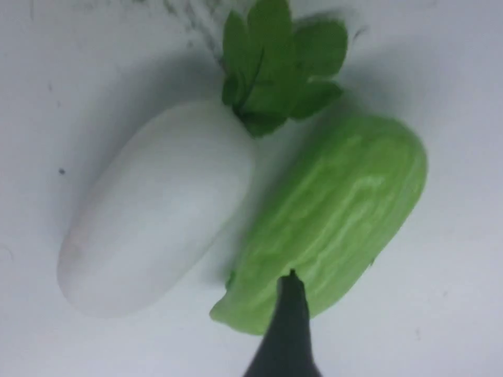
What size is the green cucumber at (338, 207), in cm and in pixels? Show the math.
Real size ≈ 11.3 cm
Opposite edges: (246, 332), (401, 122)
Size in the image = √((401 − 246)² + (332 − 122)²) = 261 px
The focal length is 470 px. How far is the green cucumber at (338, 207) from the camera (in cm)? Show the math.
Distance from the camera = focal length × real size ÷ size in the image = 470 × 11.3 ÷ 261 = 20.3 cm
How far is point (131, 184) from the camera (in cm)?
19.1
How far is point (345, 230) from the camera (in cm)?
18.9
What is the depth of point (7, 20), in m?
0.225
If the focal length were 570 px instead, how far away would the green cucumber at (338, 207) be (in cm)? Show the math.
Distance from the camera = focal length × real size ÷ size in the image = 570 × 11.3 ÷ 261 = 24.7 cm
